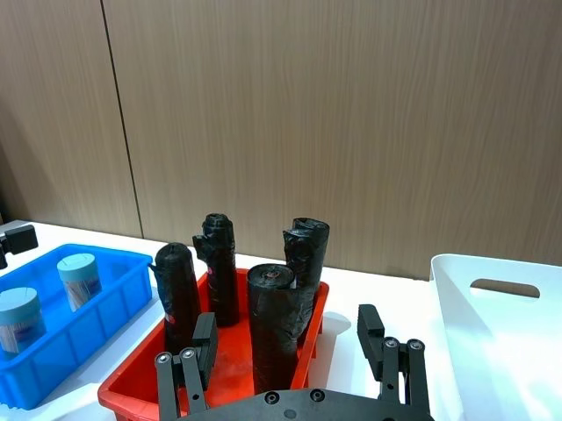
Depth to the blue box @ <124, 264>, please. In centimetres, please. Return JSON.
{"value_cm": 55.9}
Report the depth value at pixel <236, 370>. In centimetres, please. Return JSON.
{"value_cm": 41.8}
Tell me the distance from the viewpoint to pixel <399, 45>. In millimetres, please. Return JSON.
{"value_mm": 484}
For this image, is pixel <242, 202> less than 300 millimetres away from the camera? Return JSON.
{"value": false}
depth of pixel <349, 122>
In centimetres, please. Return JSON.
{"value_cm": 54.3}
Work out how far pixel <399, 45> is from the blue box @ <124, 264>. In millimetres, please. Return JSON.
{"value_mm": 534}
